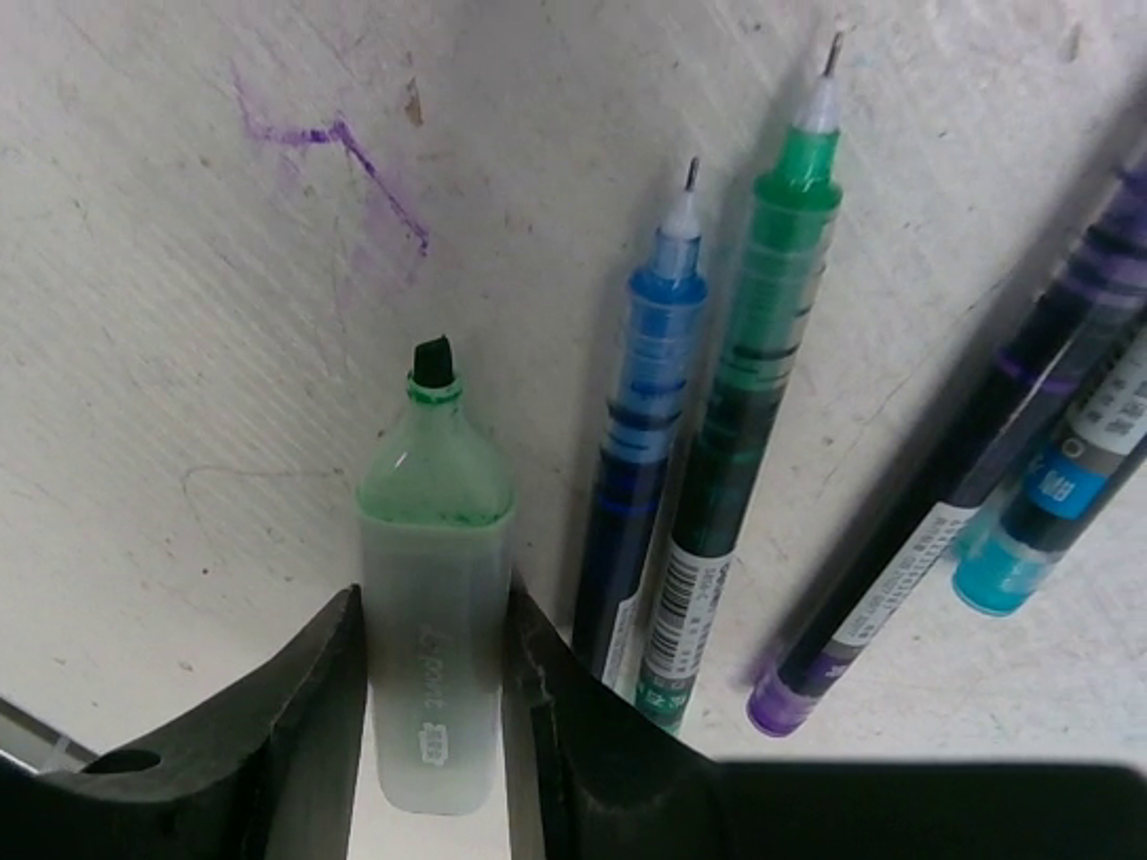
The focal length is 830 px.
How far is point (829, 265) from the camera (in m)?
0.094
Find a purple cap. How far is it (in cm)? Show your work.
Position in the image: (778, 708)
Endpoints: (755, 687), (800, 725)
Size in pixels = √((800 - 755)² + (725 - 687)²) = 59 px
True size ≈ 1.0 cm
Depth = focal length · true size / size in pixels = 830 · 1.0 / 59 = 14.1 cm
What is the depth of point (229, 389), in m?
0.128
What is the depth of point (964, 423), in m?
0.098
